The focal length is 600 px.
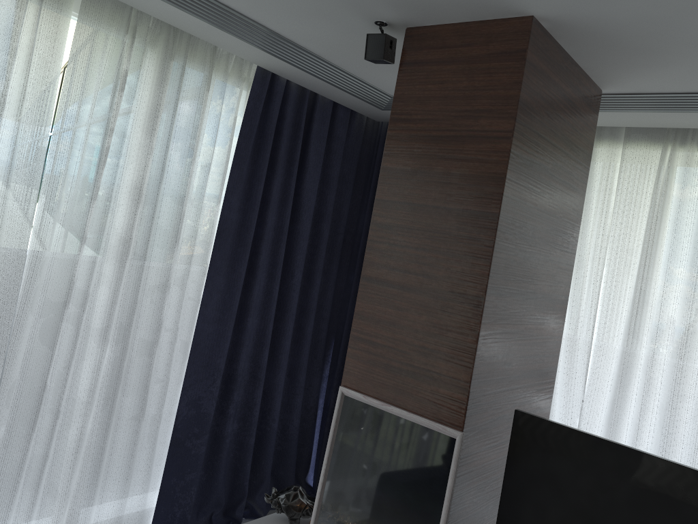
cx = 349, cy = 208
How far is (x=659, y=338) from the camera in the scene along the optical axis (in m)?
2.92

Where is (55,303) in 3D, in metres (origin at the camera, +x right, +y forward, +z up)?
(-1.23, 2.53, -0.40)

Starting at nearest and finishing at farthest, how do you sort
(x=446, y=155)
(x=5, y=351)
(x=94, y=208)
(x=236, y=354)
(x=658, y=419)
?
(x=446, y=155), (x=5, y=351), (x=94, y=208), (x=658, y=419), (x=236, y=354)

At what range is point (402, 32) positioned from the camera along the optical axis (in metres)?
2.32

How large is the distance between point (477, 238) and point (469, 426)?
0.60 metres

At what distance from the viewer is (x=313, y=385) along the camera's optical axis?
12.8 ft

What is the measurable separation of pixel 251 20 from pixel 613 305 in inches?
88.3

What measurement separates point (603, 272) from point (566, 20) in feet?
5.39

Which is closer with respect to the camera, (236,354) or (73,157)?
(73,157)

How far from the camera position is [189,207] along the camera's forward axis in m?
3.06

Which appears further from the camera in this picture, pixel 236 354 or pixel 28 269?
pixel 236 354

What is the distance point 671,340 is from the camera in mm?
2932

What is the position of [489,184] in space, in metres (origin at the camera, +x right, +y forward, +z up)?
(0.46, 1.95, 0.08)

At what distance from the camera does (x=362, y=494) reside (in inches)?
80.3

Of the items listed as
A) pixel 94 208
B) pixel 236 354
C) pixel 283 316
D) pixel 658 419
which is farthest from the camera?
pixel 283 316

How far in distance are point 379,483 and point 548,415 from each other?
862 mm

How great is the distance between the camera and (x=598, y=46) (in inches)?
83.1

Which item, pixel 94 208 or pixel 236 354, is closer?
pixel 94 208

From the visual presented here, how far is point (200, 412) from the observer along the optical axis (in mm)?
3181

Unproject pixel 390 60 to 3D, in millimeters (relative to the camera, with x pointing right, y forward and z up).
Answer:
(159, 2286, 561)

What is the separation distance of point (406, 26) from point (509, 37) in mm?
423

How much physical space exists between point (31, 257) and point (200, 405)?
1.23 meters

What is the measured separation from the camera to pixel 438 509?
6.12 feet
